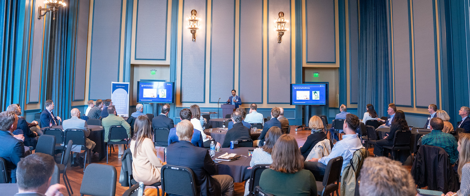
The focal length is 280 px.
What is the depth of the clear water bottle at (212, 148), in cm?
336.7
